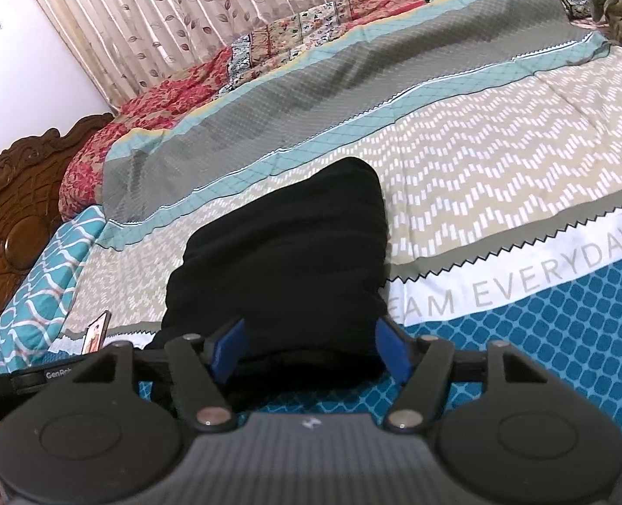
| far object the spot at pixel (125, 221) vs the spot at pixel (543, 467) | the spot at pixel (125, 221) |
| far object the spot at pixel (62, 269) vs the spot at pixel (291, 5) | the spot at pixel (291, 5) |
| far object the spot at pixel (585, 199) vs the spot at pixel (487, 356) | the spot at pixel (585, 199) |
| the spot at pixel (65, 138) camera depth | 112.5 centimetres |
